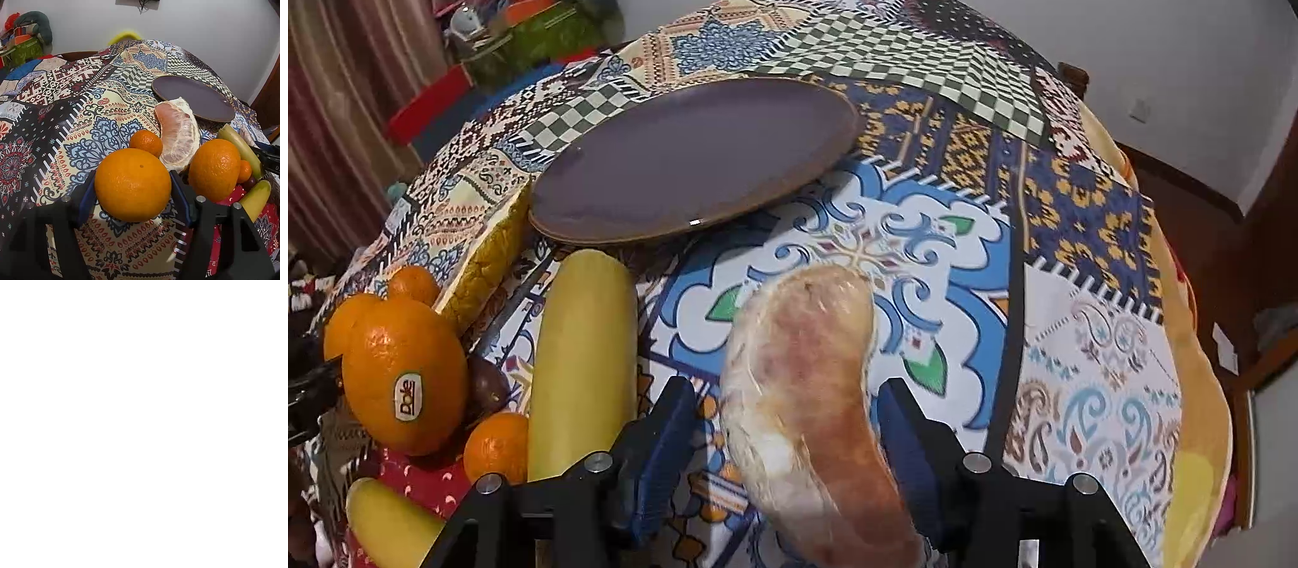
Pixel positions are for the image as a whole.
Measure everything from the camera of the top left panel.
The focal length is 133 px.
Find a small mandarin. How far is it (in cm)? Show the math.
Pixel: (146, 142)
Endpoints: (131, 136), (162, 147)
Apparent span = √((162 - 131)² + (147 - 136)²) = 33 px
Actual span ≈ 3.4 cm
Distance from the camera = focal length × actual span / apparent span = 133 × 3.4 / 33 = 13.7 cm
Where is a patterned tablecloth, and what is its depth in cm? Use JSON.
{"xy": [32, 133], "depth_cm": 15.6}
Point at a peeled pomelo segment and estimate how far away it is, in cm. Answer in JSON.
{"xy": [179, 138], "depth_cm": 15.4}
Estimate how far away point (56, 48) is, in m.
1.061
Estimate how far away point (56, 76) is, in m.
0.229
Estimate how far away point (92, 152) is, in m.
0.133
